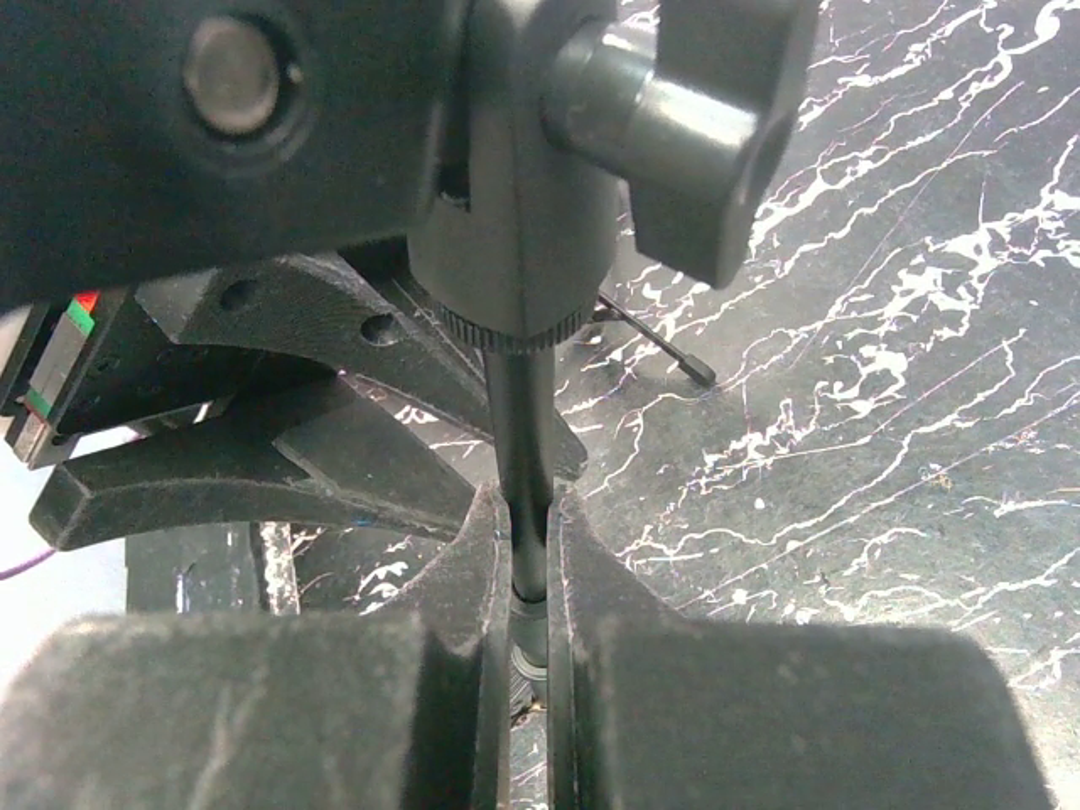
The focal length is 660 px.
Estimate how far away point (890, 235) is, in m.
0.385
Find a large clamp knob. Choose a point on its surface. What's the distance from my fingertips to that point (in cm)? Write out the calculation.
Where the fingertips would meet: pixel (534, 499), depth ≈ 14.9 cm
Large clamp knob: pixel (684, 110), depth ≈ 6.0 cm
Ahead = object depth - fingertip depth = 6.0 - 14.9 = -8.9 cm
Right of the fingertips ≈ 1.5 cm
Down from the fingertips ≈ -4.7 cm
Total distance = sqrt(ahead^2 + right^2 + down^2) = sqrt((-8.9)^2 + 1.5^2 + (-4.7)^2) = 10.2 cm
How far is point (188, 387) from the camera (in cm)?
15.4
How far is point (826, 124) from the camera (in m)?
0.445
